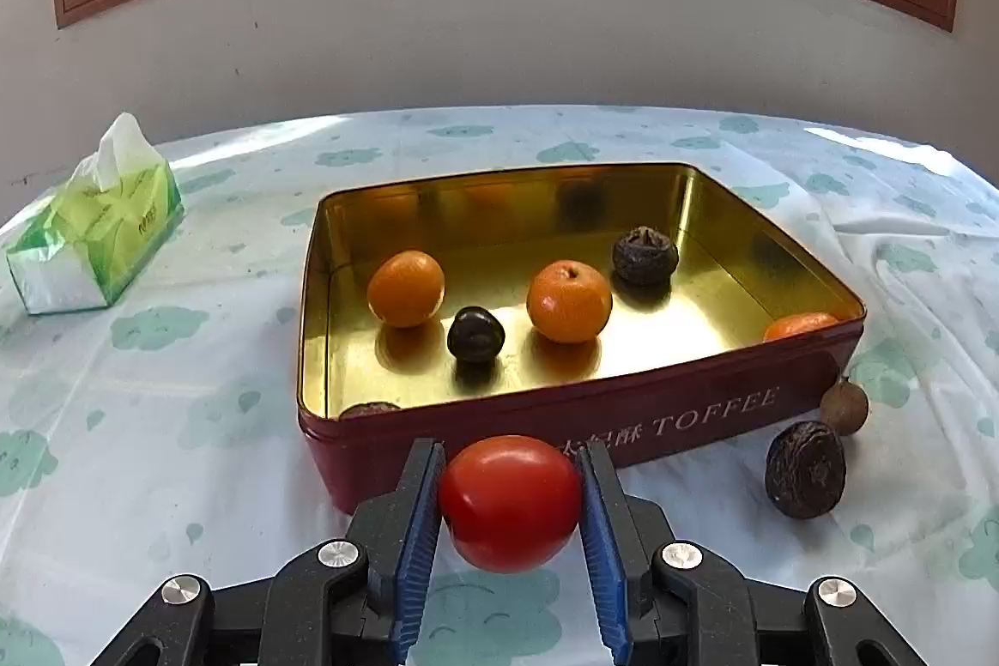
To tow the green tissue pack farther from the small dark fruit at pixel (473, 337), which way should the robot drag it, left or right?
left

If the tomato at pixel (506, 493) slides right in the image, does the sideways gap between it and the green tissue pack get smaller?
no

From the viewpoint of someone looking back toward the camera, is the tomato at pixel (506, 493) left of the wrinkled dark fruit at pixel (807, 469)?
no

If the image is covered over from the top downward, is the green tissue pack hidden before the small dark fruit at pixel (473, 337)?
yes

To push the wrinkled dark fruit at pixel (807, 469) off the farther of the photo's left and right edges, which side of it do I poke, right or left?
right

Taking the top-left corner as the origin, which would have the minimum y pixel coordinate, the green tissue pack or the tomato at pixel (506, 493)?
the green tissue pack

